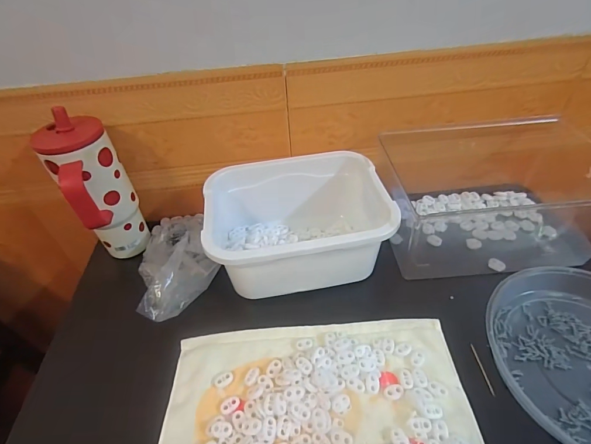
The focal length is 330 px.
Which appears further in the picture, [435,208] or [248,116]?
[435,208]

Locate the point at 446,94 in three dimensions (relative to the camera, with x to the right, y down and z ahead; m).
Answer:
(0.230, -0.193, 0.506)

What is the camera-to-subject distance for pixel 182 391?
391 mm

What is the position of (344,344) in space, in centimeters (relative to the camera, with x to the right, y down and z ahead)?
(6.1, 15.1, 41.2)

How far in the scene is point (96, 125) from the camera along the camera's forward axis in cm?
44.8

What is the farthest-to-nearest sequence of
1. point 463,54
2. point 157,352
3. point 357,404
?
point 157,352
point 463,54
point 357,404

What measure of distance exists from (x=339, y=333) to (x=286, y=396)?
0.105 m

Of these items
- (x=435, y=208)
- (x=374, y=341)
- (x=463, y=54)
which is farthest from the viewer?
(x=435, y=208)

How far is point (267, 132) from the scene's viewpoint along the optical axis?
531 millimetres

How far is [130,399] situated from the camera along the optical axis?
634mm

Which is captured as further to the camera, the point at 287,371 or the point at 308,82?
the point at 308,82

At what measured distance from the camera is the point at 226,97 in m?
0.482

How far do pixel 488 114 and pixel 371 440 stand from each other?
51.4 centimetres

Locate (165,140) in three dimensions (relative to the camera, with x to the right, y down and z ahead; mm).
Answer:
(-205, -129, 527)

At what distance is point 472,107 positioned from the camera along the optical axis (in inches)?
21.21

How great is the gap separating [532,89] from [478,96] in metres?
0.088

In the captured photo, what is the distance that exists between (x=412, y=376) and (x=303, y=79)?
0.412m

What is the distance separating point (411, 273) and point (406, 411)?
194 millimetres

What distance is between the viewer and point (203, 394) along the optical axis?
1.263 feet

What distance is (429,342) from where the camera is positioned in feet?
1.369

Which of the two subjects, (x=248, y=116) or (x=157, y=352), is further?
(x=157, y=352)

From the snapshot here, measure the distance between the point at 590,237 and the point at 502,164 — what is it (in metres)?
0.188

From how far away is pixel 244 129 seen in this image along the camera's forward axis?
0.522m
